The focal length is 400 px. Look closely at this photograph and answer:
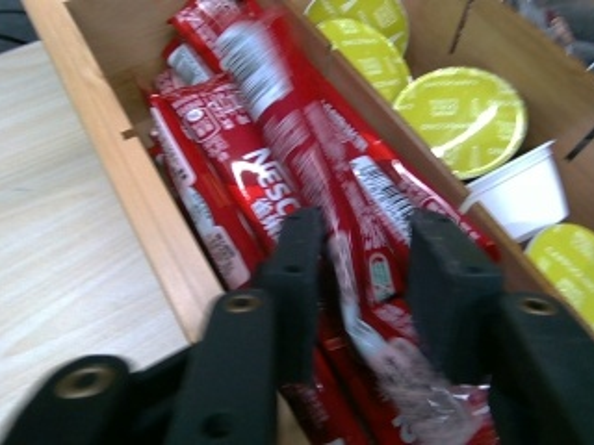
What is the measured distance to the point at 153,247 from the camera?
0.105m

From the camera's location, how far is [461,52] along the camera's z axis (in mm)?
172

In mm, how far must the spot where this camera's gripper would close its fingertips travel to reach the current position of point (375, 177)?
22

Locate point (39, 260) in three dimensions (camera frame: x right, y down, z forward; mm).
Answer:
(-113, 17, 187)

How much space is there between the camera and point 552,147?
0.500ft

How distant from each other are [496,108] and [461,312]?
11.7 centimetres

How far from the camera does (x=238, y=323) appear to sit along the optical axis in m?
0.064

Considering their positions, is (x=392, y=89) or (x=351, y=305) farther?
(x=392, y=89)

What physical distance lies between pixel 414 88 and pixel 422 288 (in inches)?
4.49

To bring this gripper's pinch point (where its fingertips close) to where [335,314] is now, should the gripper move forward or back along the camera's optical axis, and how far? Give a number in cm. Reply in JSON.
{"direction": "back", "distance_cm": 1.7}

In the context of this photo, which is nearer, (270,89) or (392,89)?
(270,89)

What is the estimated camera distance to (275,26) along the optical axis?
13.9 centimetres

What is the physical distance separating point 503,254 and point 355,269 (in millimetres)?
43

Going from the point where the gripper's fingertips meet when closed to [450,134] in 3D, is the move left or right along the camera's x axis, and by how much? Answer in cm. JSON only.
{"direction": "right", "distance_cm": 4.2}

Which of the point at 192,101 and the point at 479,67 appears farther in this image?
the point at 479,67

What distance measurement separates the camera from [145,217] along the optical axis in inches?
4.28

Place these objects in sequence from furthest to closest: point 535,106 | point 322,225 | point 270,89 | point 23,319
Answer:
1. point 23,319
2. point 535,106
3. point 270,89
4. point 322,225

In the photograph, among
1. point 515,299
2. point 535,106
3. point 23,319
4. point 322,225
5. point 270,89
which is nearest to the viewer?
point 515,299

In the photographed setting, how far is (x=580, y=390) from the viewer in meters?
0.047

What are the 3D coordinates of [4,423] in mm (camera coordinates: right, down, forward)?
(-107, 74, 157)

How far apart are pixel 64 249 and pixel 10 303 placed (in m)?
0.029

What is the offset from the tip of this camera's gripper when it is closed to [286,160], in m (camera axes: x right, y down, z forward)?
(-0.022, -0.026, 0.006)

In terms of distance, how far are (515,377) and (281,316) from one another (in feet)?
0.130

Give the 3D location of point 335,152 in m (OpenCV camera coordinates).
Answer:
(0.011, -0.020, 0.117)

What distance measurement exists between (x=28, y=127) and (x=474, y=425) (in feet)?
0.801

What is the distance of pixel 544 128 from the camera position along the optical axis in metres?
0.151

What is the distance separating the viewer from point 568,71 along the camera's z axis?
13.4cm
